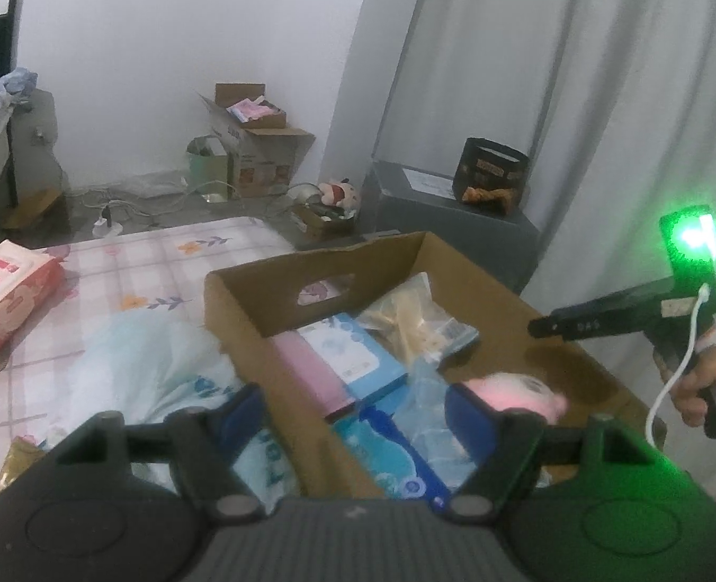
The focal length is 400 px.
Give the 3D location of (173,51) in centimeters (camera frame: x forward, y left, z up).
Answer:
(138.2, 81.5, 106.8)

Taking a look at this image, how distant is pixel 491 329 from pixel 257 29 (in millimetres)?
1809

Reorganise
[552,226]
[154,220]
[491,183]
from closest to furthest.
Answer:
[491,183] → [552,226] → [154,220]

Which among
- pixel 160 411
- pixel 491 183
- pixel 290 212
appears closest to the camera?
pixel 160 411

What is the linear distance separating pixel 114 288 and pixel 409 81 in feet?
4.890

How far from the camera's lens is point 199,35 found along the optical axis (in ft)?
4.601

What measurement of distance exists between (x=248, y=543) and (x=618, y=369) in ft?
4.710

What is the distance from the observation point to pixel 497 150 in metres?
1.136

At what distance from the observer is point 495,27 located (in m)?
1.148

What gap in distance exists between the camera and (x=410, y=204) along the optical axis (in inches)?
42.76

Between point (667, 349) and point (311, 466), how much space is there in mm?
271

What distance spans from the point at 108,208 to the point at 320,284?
1302 mm

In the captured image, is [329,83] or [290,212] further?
[290,212]

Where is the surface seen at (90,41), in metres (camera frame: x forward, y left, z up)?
(1.112, 1.111, 1.046)

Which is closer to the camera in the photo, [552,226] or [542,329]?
[542,329]

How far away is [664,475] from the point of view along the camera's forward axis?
5.4cm

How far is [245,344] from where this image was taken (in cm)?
27.1

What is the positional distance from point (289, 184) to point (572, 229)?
1229 mm

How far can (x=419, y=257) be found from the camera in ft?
1.613

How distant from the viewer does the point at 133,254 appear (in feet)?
1.588

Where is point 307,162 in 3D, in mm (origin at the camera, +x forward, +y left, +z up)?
(1662, 218, 560)

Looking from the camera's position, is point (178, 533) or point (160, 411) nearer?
point (178, 533)

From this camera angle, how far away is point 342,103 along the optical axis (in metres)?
1.471
